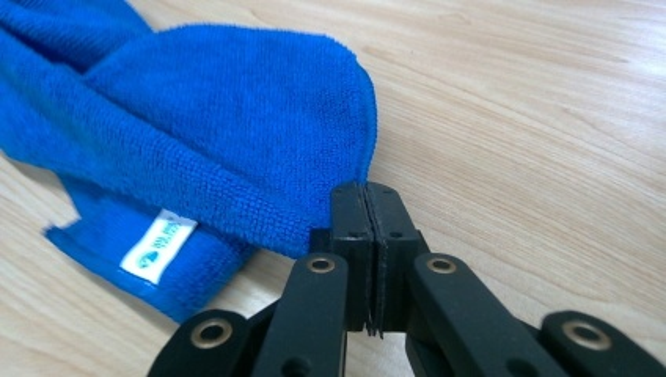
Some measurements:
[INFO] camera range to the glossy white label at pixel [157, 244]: 0.11 m.
